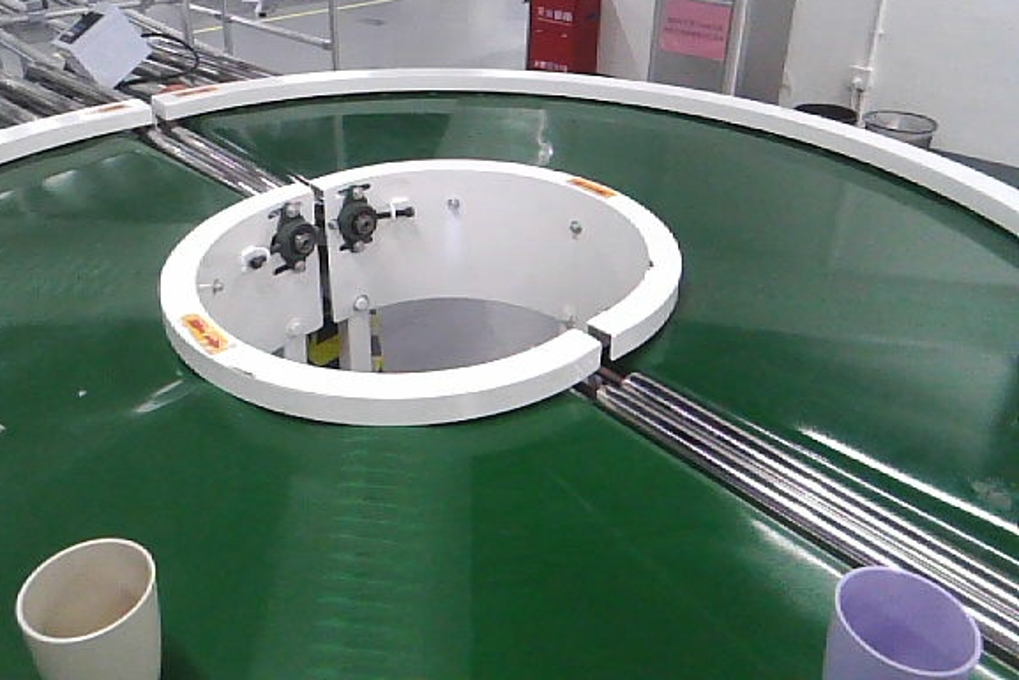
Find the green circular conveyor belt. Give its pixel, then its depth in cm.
(841, 294), 108.0 cm
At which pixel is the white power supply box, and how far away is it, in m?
(108, 43), 2.005 m
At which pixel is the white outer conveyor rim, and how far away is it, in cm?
(541, 90), 179.5 cm
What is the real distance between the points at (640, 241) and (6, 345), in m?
0.769
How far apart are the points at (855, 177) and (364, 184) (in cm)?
83.1
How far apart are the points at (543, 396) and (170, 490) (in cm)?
35.3
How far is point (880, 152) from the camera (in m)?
1.430
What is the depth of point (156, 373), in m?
0.922
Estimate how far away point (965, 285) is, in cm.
109.2
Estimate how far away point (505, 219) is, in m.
1.348
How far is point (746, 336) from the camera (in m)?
0.990
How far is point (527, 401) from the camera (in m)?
0.842
